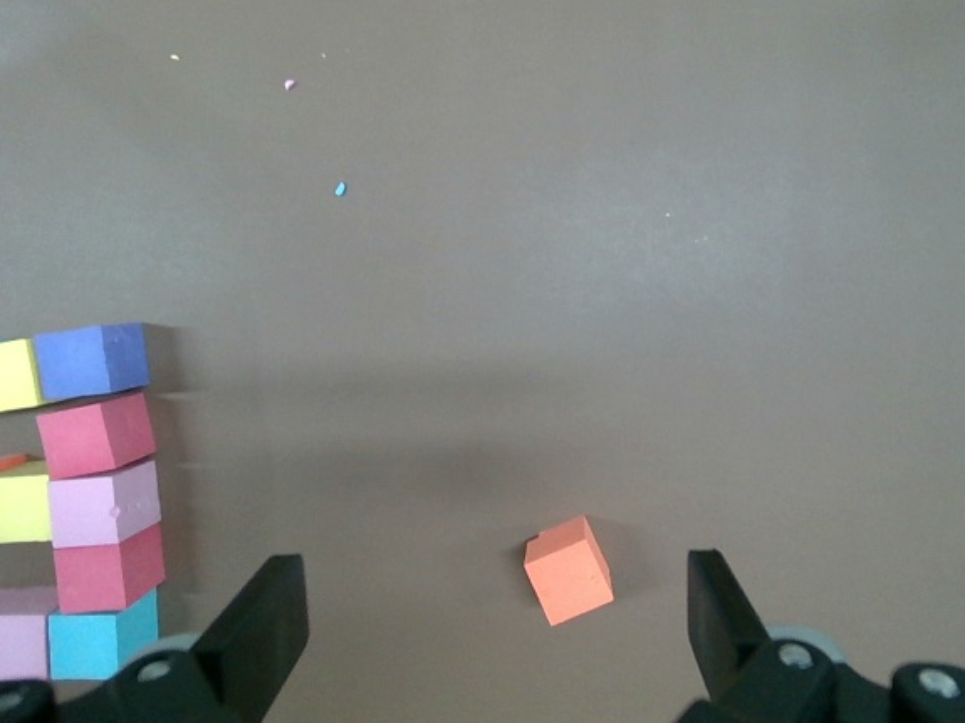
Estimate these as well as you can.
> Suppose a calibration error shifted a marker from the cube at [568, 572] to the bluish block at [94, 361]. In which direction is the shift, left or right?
Left
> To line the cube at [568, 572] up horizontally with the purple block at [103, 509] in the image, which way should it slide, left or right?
Left
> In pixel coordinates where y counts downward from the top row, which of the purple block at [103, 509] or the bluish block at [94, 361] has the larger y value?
The purple block
